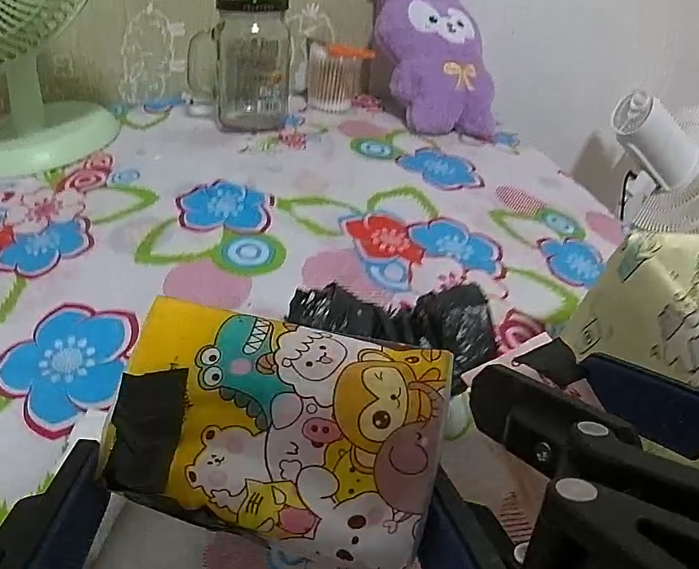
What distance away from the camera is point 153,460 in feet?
0.315

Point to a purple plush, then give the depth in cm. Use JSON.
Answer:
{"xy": [442, 57], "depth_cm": 53.2}

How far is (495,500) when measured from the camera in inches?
8.16

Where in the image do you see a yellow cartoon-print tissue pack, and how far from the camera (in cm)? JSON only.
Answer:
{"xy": [287, 418], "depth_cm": 10.0}

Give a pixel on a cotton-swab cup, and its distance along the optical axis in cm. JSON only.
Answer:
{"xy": [333, 76], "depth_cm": 55.0}

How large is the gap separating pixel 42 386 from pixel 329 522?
0.641 ft

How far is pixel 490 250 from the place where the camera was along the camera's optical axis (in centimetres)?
37.2

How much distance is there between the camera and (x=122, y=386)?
10.6 centimetres

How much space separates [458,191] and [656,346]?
0.918ft

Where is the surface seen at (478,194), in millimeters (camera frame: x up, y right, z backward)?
(81, 120, -446)

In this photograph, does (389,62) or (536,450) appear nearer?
(536,450)

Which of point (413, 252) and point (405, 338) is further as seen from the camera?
point (413, 252)

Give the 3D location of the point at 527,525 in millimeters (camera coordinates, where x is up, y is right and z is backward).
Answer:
(-104, 85, -198)

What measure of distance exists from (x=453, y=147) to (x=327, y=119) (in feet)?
0.474

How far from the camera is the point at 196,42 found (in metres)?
0.542

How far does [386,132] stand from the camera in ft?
1.776

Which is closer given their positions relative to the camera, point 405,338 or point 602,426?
point 602,426

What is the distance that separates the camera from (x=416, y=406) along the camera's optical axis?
0.101 meters

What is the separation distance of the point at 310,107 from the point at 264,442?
54.6 centimetres

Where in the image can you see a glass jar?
[254,65]

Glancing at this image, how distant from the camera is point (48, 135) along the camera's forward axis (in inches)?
16.34
